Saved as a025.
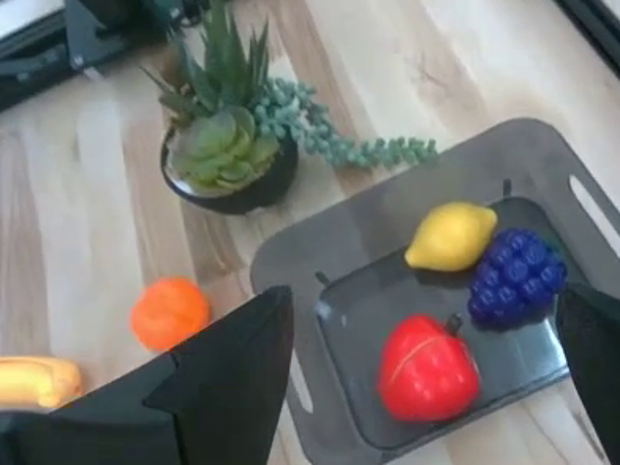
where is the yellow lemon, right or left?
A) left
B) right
B) right
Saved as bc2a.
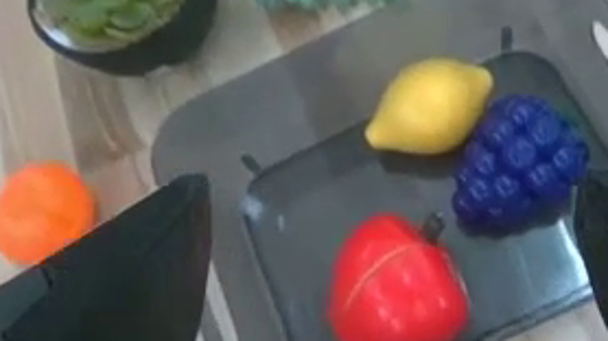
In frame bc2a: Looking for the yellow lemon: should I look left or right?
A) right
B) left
A) right
